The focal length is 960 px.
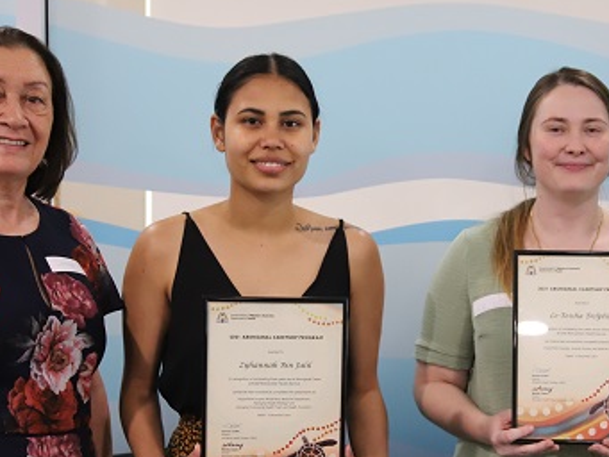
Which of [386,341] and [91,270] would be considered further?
[386,341]

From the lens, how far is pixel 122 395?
2157 millimetres

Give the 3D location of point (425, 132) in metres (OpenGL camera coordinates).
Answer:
(0.37, 0.29, -2.95)

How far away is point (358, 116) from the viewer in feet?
9.73

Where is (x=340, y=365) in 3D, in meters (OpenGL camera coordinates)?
(0.07, -0.28, -1.94)

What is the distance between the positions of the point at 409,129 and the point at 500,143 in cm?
28

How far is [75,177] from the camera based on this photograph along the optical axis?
302cm

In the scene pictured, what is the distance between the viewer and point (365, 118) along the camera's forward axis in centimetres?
297

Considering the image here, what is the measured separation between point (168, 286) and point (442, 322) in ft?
2.24

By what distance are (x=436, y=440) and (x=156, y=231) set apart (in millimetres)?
1312

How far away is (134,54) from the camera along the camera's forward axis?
2983 mm

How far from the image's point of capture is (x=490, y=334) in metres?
2.24

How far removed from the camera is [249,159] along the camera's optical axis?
2.05 metres

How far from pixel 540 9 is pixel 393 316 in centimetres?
104

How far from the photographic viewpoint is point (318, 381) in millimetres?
1933

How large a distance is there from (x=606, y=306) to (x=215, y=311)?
850 mm

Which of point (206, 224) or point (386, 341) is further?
point (386, 341)

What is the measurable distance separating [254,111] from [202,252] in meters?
0.32

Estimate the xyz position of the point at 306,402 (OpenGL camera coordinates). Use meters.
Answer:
(0.00, -0.35, -1.93)

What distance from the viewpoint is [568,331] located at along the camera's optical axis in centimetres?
206
